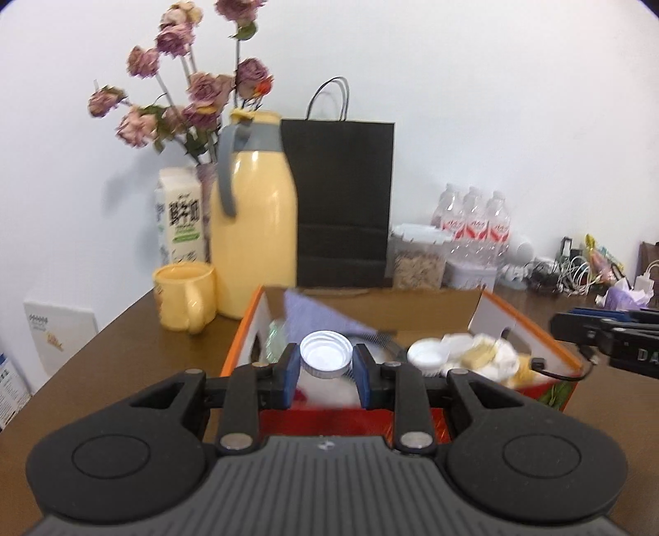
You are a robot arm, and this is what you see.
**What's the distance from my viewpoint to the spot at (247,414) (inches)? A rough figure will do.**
3 inches

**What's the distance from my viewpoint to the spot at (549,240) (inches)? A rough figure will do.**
27 inches

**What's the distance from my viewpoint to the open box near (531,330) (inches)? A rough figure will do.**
12 inches

